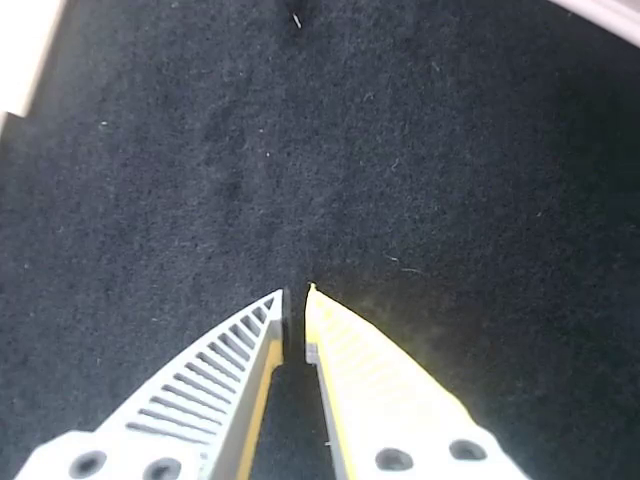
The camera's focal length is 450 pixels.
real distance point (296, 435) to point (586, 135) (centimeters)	12.6
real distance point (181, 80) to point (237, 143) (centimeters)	2.7
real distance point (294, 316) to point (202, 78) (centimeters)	8.0
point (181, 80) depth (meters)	0.145
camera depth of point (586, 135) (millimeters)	138
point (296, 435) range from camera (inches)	5.3
